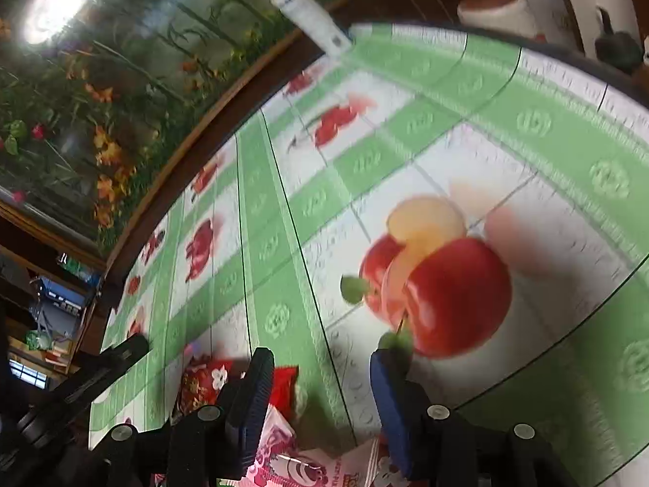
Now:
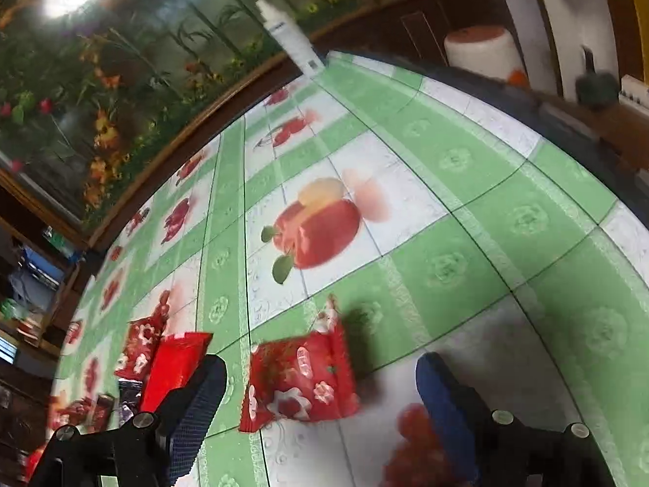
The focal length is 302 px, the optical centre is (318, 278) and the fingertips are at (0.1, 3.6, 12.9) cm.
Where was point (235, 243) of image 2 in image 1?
[297, 296]
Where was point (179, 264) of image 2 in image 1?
[215, 317]
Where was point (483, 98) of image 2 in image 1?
[619, 86]
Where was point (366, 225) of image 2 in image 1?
[520, 285]
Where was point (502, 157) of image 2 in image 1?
out of view
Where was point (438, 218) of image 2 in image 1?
[623, 279]
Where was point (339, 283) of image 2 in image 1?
[502, 389]
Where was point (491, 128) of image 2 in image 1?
[644, 135]
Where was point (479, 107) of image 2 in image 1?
[619, 99]
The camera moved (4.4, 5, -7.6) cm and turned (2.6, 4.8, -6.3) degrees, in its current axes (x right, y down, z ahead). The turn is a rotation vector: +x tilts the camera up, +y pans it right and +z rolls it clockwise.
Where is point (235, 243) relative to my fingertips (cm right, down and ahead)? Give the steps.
Match in image 1: (297, 296)
Lens distortion: small
With the camera's turn undone = (297, 296) rotated by (-2.6, -4.8, 6.3) degrees = (269, 306)
Shift in y = 306 - 243 = 63 px
Pixels from centre = 306 - 278 = 28 px
Depth = (focal length * move down - pixels from centre * move ahead) / shift = (302 * 5 - 28 * (-7.6)) / 63 = (1510 - (-212.8)) / 63 = 1722.8 / 63 = 27.3 cm
Right of the camera ~ -7.7 cm
Down from the camera ~ -3.2 cm
From the fingertips = (right, down, depth) - fingertips = (-7.7, -3.2, 27.3) - (0.1, 3.6, 12.9) = (-7.8, -6.8, 14.4) cm
Would the fingertips close on that exact spot? no
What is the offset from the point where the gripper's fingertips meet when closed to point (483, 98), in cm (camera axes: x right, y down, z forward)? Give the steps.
Match in image 1: (619, 86)
Lens distortion: too large to triangulate
Estimated depth ~ 16.3 cm
Right of the camera ~ 11.8 cm
Down from the camera ~ -12.9 cm
From the fingertips = (right, down, depth) - fingertips = (11.8, -12.9, 16.3) - (0.1, 3.6, 12.9) = (11.7, -16.5, 3.4) cm
Would the fingertips close on that exact spot? no
